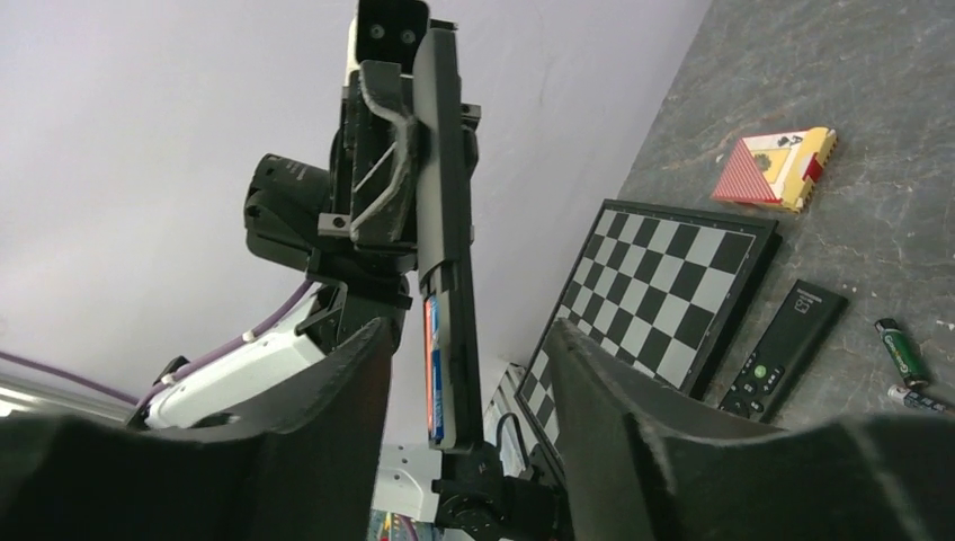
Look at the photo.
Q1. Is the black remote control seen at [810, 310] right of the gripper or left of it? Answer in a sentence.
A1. I'd say right.

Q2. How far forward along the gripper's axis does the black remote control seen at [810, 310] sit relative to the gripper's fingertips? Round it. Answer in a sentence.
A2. That'd be 11 cm.

